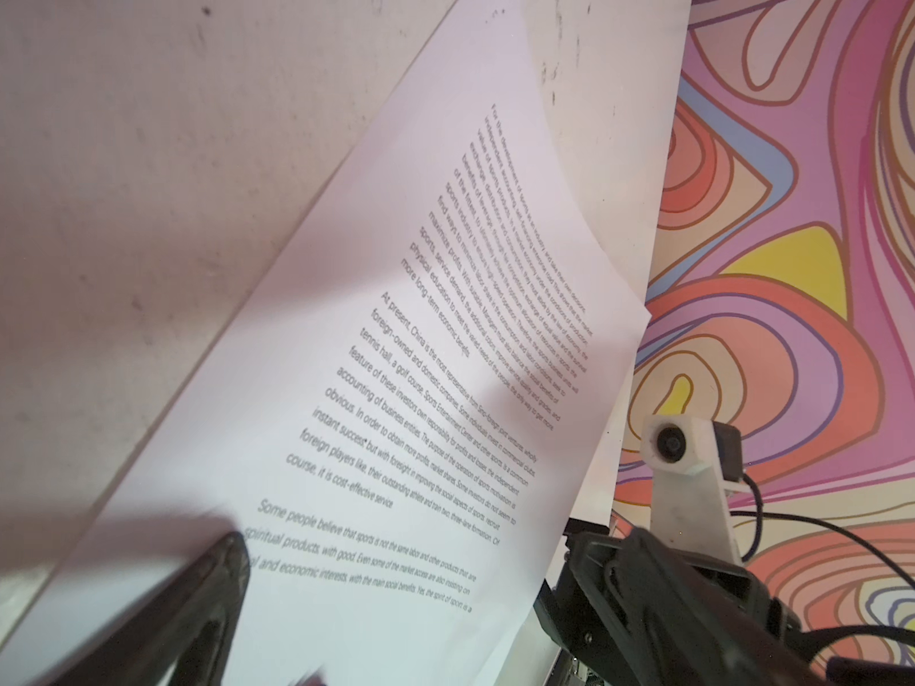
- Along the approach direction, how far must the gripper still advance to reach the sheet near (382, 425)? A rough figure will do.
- 4 centimetres.
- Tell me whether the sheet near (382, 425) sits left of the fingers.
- Yes.
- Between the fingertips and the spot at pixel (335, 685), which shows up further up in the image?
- The fingertips.
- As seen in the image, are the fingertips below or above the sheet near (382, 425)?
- Below.
